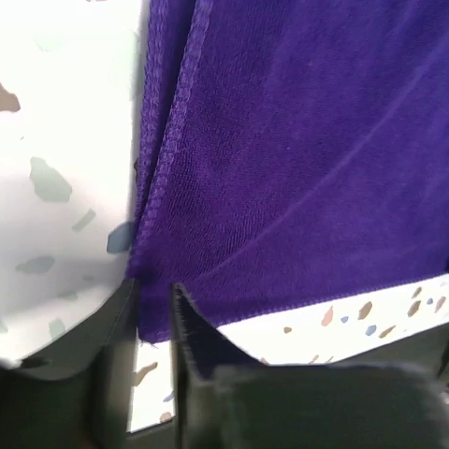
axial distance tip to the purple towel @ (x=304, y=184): 0.05 meters
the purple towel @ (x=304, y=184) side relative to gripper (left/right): right
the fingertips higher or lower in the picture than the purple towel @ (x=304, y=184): lower
